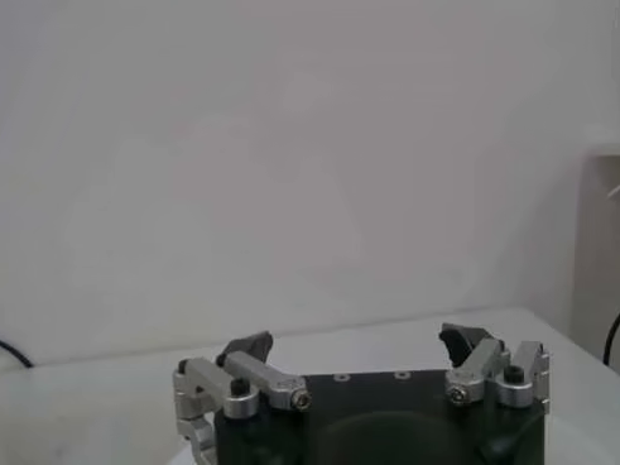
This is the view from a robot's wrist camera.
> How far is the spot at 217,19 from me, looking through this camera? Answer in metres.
It's about 0.539 metres away.
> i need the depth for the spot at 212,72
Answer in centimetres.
Its depth is about 55.1 centimetres.
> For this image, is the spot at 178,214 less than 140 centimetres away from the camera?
Yes
